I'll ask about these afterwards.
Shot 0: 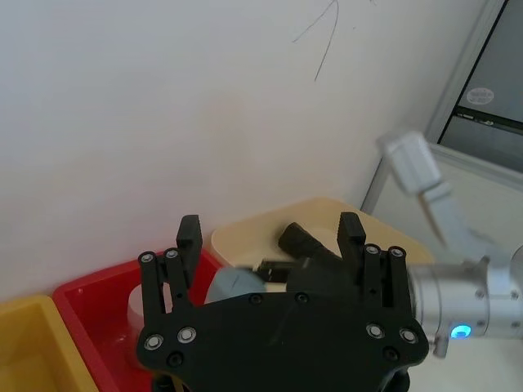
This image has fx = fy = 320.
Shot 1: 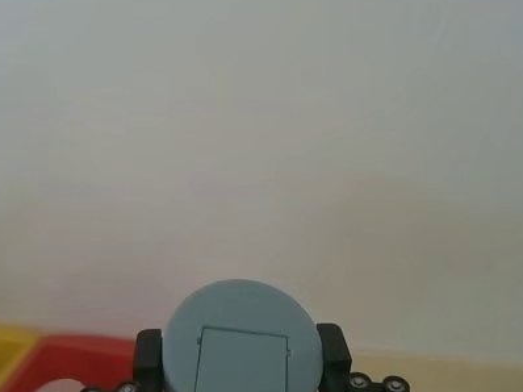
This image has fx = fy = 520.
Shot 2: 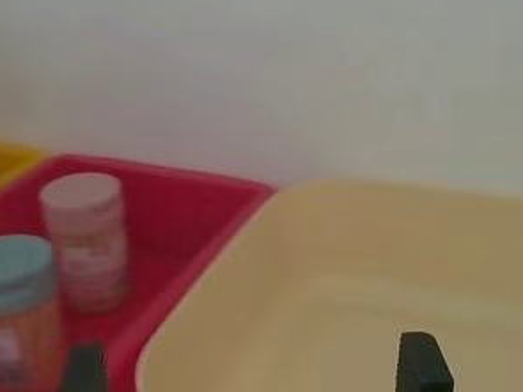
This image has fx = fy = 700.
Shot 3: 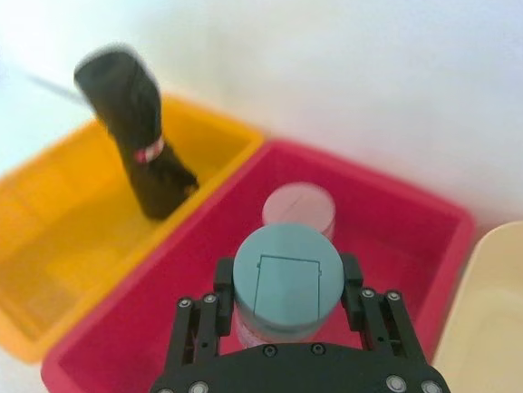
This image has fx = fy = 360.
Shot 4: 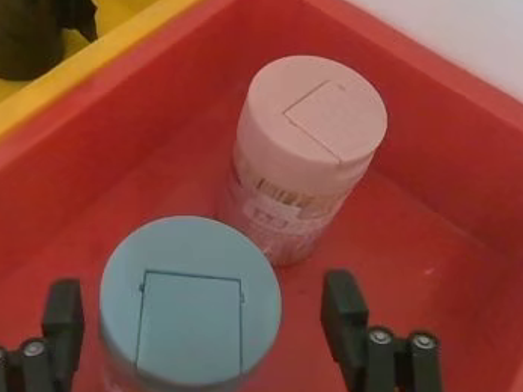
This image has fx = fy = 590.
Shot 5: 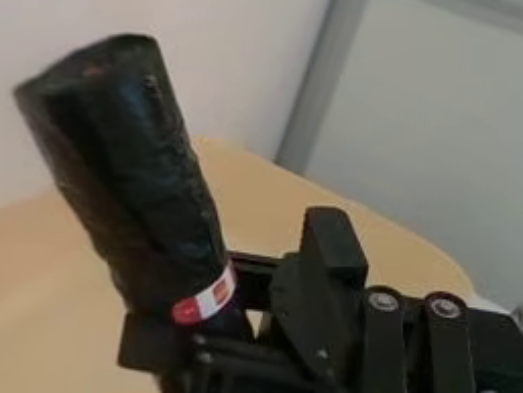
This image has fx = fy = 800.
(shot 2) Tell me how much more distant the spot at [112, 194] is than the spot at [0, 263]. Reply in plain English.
by 78 mm
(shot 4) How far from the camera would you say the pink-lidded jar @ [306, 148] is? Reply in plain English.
I'd estimate 200 mm.
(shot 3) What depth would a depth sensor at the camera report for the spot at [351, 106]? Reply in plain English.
Around 274 mm.
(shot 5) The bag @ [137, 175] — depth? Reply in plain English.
Its depth is about 224 mm.
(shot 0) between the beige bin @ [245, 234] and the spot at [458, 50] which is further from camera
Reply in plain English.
The spot at [458, 50], I'd say.
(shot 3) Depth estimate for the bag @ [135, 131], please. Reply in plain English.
271 mm or so.
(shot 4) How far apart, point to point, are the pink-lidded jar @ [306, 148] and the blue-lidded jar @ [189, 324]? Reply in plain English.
About 75 mm.
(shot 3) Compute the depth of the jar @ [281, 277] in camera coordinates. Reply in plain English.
It's 149 mm away.
